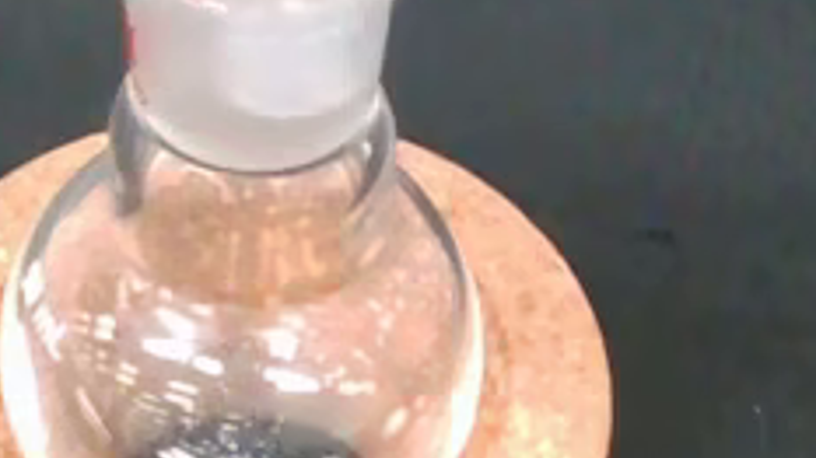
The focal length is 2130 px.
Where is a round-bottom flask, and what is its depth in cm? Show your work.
Pixel: (236, 312)
Edges: (72, 182), (453, 242)
Size in the image = √((453 − 72)² + (242 − 182)²) = 386 px
Actual size ≈ 3.8 cm
Depth = focal length × actual size / size in the image = 2130 × 3.8 / 386 = 21.0 cm
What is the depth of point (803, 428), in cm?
26.1
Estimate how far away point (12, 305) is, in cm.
21.6
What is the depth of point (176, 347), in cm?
20.3
